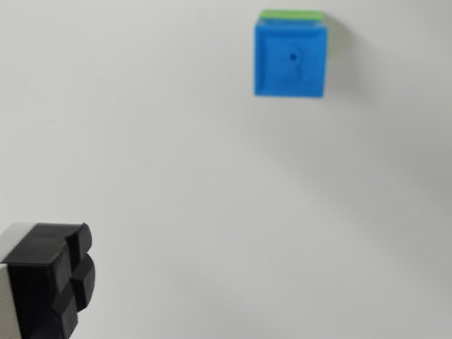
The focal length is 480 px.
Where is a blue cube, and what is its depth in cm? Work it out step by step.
Location: (290, 36)
Edge pixels: (255, 53), (326, 53)
Apparent size = 326 − 255 = 71 px
Actual size ≈ 5.3 cm
Distance = focal length × actual size ÷ apparent size = 480 × 5.3 ÷ 71 = 35.8 cm
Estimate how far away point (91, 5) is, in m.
0.45
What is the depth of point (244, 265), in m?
0.52
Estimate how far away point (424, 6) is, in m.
0.45
